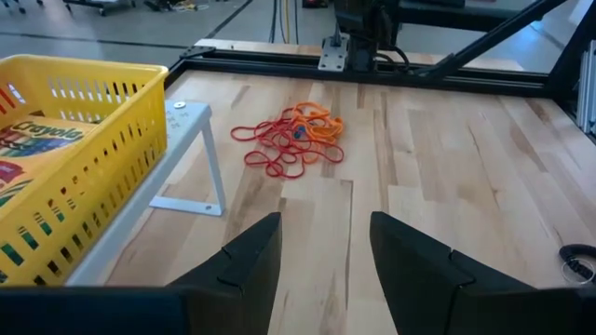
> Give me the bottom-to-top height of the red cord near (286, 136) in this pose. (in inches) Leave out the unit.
0.8
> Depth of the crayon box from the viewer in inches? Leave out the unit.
6.4
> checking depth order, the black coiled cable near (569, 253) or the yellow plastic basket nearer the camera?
yellow plastic basket
